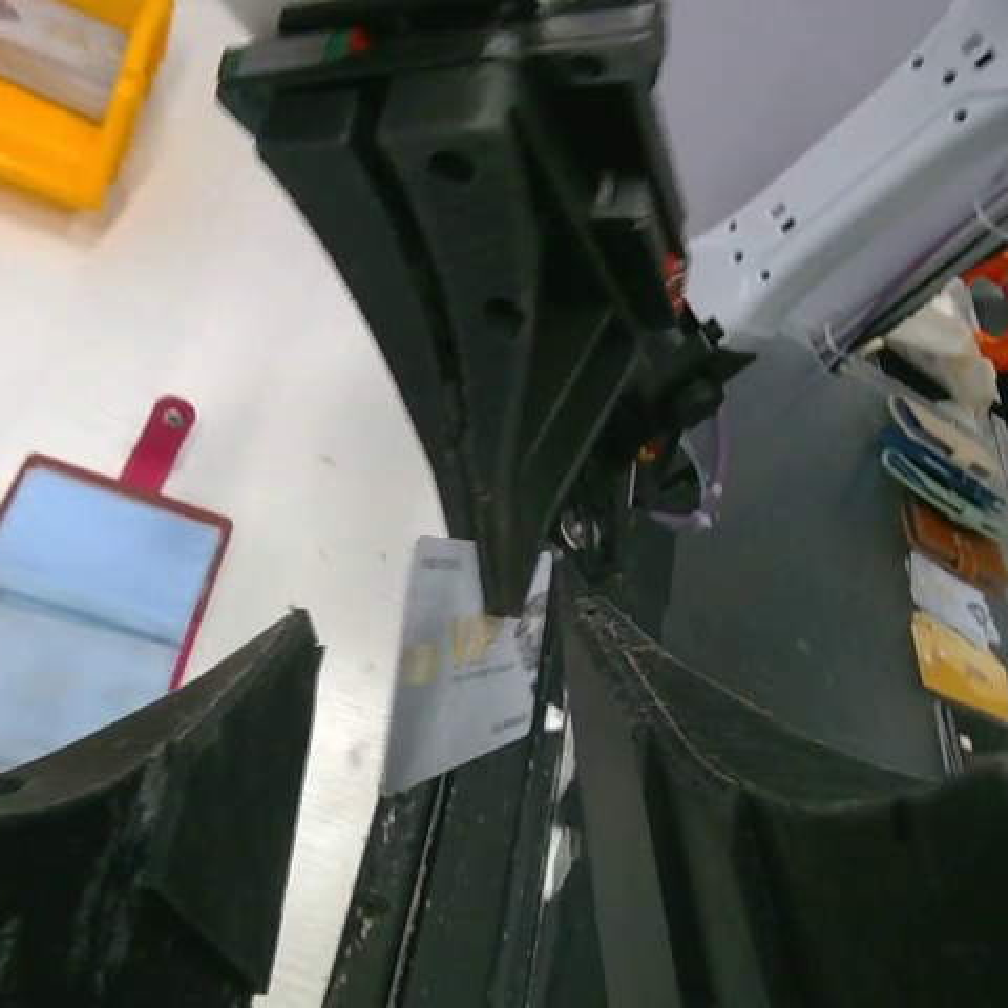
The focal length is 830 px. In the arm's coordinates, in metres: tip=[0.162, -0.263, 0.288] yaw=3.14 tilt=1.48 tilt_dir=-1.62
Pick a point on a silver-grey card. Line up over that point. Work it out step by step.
Silver-grey card: pixel (463, 704)
Where the gripper would land: (387, 673)
Offset right in the image ≈ 0.026 m
Offset up in the image ≈ 0.004 m
Image right, in the arm's axes = (cos(yaw), sin(yaw)) = (cos(3.14), sin(3.14)) = (-1.000, 0.002)
Image up, in the arm's axes = (-sin(yaw), cos(yaw)) = (-0.002, -1.000)
Move = offset right × image right + offset up × image up = 0.026 × (-1.000, 0.002) + 0.004 × (-0.002, -1.000) = (-0.026, -0.004) m
Goal = tip + move = (0.162, -0.263) + (-0.026, -0.004) = (0.136, -0.267) m
Distance to move = √((-0.026)² + (-0.004)²) = 0.026 m
Lined up to begin with (within 0.02 m)? 0.026 ≥ 0.02, so no
